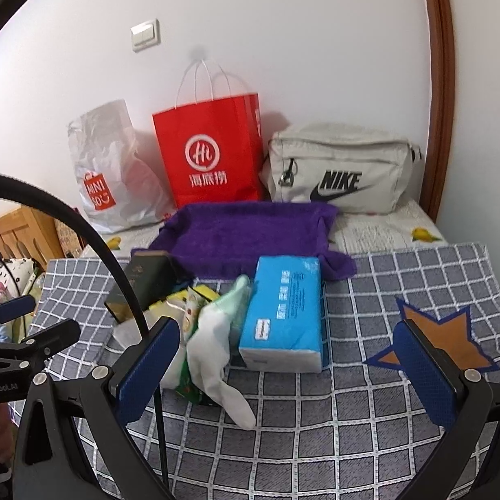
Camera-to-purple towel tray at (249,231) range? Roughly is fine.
521 mm
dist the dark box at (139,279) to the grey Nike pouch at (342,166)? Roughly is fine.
450 mm
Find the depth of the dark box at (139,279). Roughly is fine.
332 mm
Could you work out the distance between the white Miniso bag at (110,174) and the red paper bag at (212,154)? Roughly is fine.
248 mm
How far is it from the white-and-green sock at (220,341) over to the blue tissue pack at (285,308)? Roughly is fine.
83 mm
